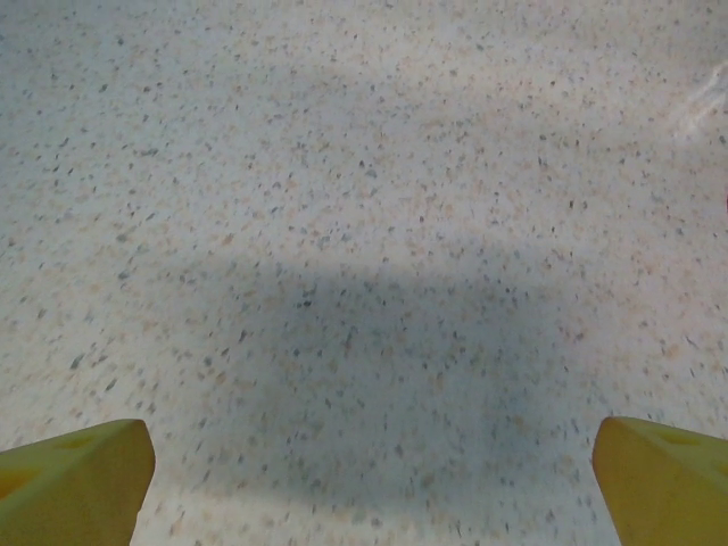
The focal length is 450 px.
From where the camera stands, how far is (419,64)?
0.23 m

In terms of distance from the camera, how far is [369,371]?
0.550 ft

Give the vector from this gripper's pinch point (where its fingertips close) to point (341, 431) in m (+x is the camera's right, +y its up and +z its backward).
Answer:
(-0.010, -0.020, -0.066)

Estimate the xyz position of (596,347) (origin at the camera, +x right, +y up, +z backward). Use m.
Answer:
(0.093, -0.028, -0.179)

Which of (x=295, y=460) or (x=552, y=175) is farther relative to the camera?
(x=552, y=175)

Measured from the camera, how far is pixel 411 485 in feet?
0.50

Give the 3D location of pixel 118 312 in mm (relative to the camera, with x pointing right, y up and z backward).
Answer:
(-94, -13, -169)

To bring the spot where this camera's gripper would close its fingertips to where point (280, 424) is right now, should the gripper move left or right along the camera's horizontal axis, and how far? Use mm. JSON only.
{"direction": "left", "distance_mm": 32}

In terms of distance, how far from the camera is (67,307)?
0.17 metres

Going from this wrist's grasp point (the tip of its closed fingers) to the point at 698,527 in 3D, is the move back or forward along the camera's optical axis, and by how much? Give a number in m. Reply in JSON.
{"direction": "back", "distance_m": 0.027}

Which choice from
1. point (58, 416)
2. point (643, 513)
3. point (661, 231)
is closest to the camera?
point (643, 513)

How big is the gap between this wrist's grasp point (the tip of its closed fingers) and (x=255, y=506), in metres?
0.08

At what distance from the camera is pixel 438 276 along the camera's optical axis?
18.6cm

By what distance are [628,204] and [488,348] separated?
104 millimetres

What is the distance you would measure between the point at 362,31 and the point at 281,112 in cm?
7.2

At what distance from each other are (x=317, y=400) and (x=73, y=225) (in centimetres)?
12.4

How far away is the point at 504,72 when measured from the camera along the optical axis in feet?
0.78

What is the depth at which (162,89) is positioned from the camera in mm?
214

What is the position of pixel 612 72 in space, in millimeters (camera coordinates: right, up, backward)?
(136, 114, -243)

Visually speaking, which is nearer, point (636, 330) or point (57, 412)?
point (57, 412)

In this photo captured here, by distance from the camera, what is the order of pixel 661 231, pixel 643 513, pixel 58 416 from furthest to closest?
pixel 661 231
pixel 58 416
pixel 643 513

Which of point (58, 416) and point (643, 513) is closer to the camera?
point (643, 513)

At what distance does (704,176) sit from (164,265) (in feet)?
0.84

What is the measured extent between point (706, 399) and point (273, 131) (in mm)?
216

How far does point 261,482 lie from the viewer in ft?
0.49

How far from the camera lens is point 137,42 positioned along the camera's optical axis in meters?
0.22

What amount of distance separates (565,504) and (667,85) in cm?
22.7
